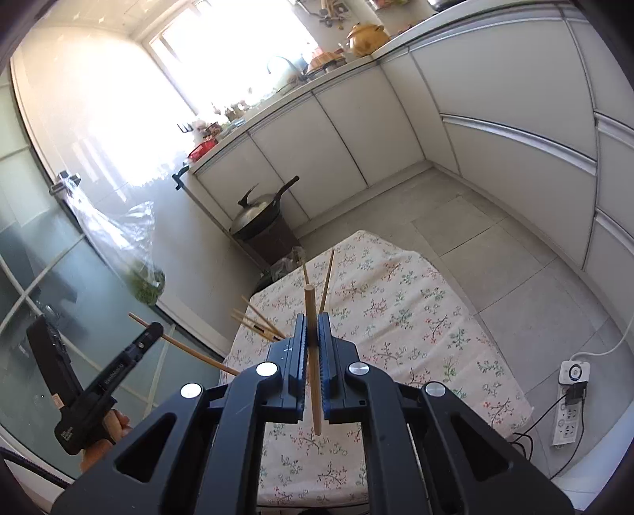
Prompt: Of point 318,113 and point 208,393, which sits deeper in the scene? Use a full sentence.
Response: Between point 208,393 and point 318,113, the one that lies farther from the camera is point 318,113.

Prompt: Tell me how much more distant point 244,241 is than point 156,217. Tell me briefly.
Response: Relative to point 156,217, point 244,241 is further back by 14.5 inches.

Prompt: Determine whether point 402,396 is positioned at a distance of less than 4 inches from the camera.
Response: Yes

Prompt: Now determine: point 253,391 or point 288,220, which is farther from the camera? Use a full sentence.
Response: In terms of distance to the camera, between point 253,391 and point 288,220 the larger belongs to point 288,220.

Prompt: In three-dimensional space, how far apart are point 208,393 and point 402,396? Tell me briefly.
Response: From point 208,393 to point 402,396 it is 2.6 inches.

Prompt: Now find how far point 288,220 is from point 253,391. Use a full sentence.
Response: In the real scene, point 253,391 and point 288,220 are separated by 57.2 inches, point to point.

